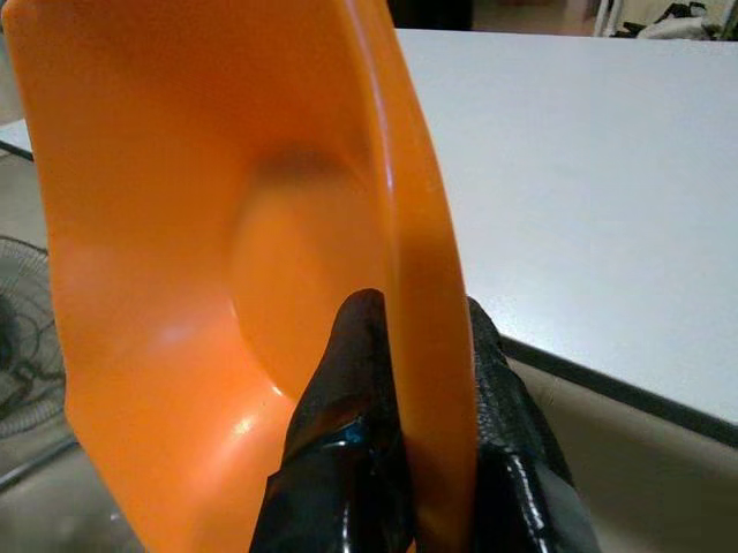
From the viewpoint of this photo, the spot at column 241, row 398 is 0.17 m away.
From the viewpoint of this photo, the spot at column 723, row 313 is 0.27 m away.
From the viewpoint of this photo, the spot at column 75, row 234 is 0.17 m away.
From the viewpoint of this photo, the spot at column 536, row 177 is 0.41 m away.
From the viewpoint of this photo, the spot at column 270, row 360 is 0.17 m away.
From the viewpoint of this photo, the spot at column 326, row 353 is 0.08 m away.
